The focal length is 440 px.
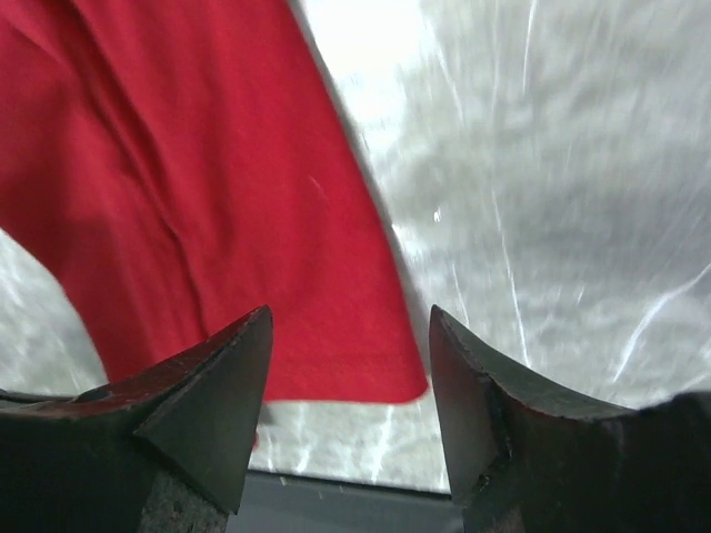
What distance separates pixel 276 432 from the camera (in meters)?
0.274

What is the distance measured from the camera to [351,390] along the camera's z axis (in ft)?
0.767

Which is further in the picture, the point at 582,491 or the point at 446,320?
the point at 446,320

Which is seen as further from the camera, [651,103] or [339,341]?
[339,341]

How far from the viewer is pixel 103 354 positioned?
0.293m

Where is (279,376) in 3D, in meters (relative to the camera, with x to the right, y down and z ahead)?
(-0.049, 0.064, 0.249)

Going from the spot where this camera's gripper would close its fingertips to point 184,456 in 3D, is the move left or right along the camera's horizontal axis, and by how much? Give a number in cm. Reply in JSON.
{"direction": "left", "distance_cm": 2.7}

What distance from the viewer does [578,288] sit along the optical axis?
0.569ft

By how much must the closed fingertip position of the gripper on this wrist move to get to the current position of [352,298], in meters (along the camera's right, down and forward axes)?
(0.000, -0.003, 0.057)

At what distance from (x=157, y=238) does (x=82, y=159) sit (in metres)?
0.057

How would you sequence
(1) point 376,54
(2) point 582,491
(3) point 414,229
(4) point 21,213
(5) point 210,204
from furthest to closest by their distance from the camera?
(4) point 21,213 → (5) point 210,204 → (3) point 414,229 → (1) point 376,54 → (2) point 582,491

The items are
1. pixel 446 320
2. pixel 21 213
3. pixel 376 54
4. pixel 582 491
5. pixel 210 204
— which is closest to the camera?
pixel 582 491

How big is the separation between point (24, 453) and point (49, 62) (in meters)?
0.235

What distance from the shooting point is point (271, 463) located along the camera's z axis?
0.947 ft

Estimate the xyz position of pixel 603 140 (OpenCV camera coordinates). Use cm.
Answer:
(8.3, -4.3, 15.0)

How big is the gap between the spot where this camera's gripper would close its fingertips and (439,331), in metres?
0.036

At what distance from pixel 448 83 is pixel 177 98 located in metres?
0.123

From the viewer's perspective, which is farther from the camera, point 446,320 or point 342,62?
point 342,62

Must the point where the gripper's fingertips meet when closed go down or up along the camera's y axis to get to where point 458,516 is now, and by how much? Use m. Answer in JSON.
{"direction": "down", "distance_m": 0.041}

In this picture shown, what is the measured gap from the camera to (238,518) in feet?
1.072

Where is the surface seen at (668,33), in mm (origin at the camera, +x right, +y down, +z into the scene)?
(93, -71, 132)

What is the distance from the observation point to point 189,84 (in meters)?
0.194

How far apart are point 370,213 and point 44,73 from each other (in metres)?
0.181

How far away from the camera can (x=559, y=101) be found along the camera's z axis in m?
0.149

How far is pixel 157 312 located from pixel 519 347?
204mm

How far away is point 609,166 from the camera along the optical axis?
5.99 inches

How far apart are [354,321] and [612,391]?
0.386ft
